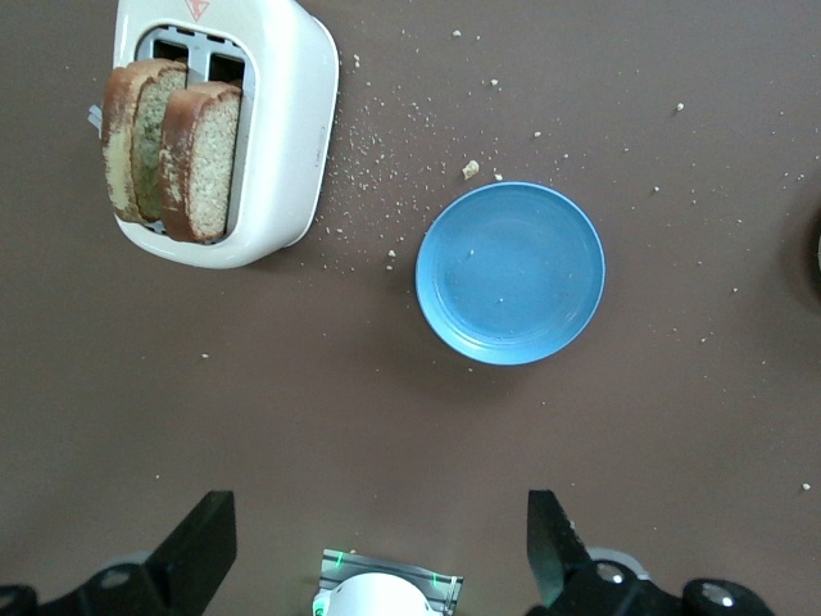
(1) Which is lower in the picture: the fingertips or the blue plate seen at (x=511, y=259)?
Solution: The fingertips are lower in the picture.
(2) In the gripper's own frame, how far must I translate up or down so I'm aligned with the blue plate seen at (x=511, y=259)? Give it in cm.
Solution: It's 9 cm up.
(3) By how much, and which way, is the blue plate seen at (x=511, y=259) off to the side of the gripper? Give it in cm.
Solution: Probably 11 cm to the right.
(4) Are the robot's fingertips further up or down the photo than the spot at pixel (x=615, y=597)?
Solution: In the photo, the robot's fingertips appear further up.
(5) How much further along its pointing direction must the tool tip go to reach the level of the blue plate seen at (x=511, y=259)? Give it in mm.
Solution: About 380 mm along the axis.
